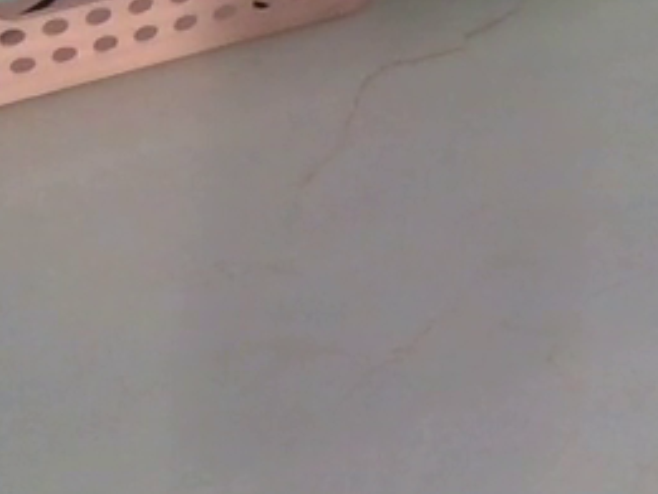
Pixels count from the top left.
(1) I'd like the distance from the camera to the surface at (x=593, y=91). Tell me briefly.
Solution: The surface at (x=593, y=91) appears at a camera distance of 38.5 cm.
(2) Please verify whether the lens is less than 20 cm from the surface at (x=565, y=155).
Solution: nope
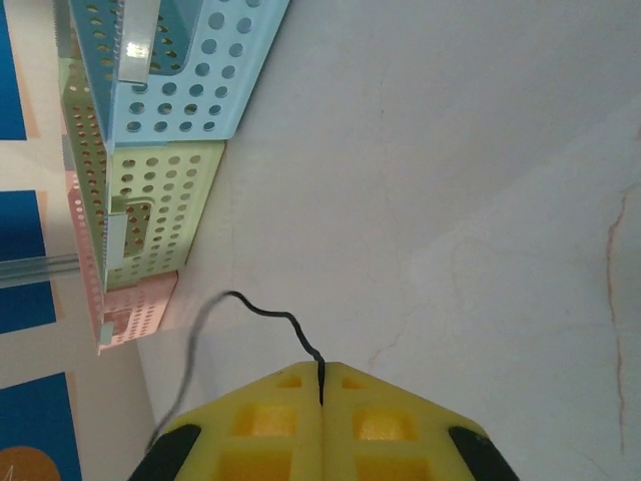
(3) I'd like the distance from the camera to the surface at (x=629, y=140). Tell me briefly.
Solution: The surface at (x=629, y=140) appears at a camera distance of 9.7 cm.
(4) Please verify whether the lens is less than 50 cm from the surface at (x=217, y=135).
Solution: yep
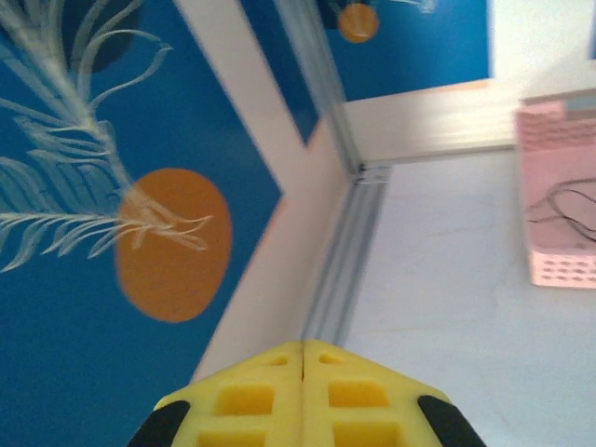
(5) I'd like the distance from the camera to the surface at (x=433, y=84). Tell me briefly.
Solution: The surface at (x=433, y=84) appears at a camera distance of 61.4 cm.
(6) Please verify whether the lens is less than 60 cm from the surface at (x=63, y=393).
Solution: yep
